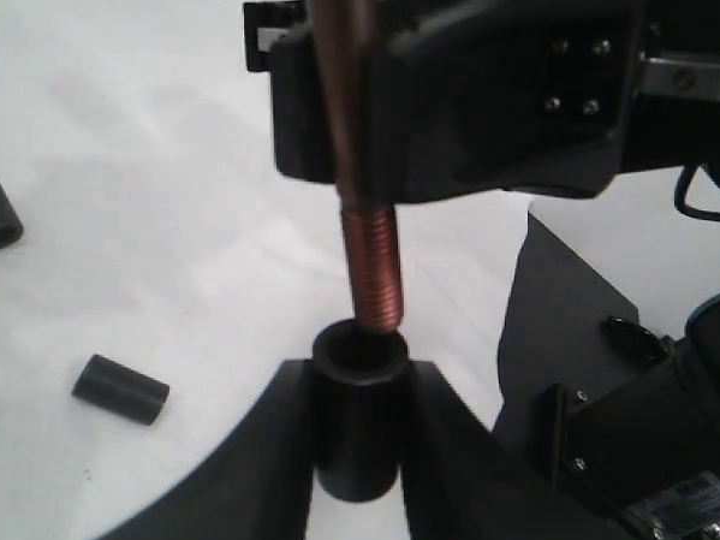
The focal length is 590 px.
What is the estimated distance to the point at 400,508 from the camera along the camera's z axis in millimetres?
294

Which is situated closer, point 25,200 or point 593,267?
point 25,200

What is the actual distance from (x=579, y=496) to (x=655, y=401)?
0.244ft

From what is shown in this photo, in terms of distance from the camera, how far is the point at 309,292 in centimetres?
35.0

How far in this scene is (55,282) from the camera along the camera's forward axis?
25.8cm

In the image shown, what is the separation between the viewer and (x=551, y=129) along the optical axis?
0.112 meters

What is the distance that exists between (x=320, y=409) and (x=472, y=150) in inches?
2.10

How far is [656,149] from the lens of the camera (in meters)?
0.133

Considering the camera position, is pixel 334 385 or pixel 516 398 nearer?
pixel 334 385

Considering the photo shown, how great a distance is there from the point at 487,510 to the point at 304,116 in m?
0.062

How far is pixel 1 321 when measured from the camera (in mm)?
234

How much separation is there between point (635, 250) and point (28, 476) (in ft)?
1.842

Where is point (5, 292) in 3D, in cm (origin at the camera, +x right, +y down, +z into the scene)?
(-14.4, 0.9, 24.2)

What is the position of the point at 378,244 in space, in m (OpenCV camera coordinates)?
(0.003, -0.004, 0.100)

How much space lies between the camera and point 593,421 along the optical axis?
376 mm

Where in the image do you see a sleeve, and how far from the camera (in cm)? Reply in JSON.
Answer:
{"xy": [355, 437], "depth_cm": 10.6}

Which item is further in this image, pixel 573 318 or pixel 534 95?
pixel 573 318

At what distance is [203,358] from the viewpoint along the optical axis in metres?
0.279

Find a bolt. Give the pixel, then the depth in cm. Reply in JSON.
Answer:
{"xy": [367, 270], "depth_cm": 10.2}
